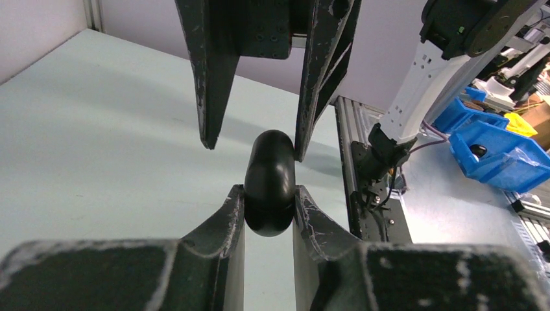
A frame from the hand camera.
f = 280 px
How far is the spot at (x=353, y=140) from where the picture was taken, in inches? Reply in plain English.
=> The camera is separated from the spot at (x=353, y=140) by 29.4 in.
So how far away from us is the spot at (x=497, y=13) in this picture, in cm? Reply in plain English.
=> From the lens, the spot at (x=497, y=13) is about 33.5 cm away.
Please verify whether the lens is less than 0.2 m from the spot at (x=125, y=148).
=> No
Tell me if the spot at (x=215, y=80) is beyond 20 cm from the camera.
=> No
